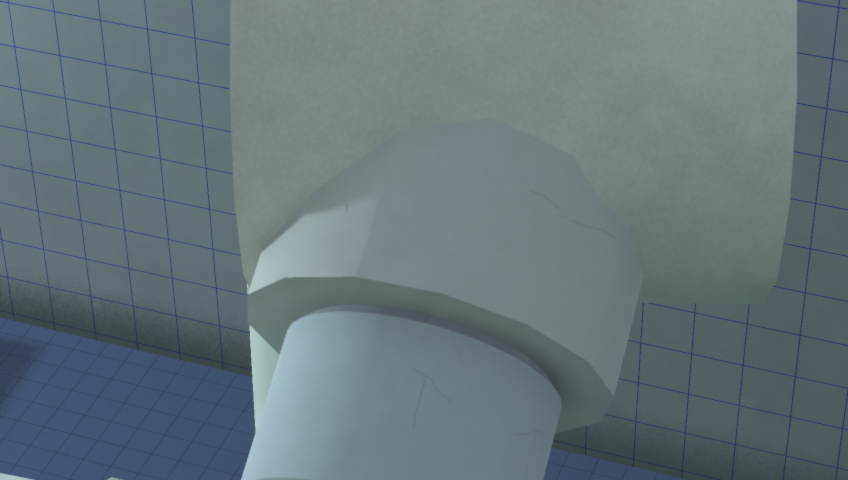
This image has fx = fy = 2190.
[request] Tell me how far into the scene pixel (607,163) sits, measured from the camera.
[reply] around 43.3 cm
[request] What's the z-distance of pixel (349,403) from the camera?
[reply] around 42.0 cm
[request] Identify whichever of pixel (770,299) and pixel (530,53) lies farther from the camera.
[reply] pixel (770,299)
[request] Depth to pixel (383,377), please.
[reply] around 42.1 cm
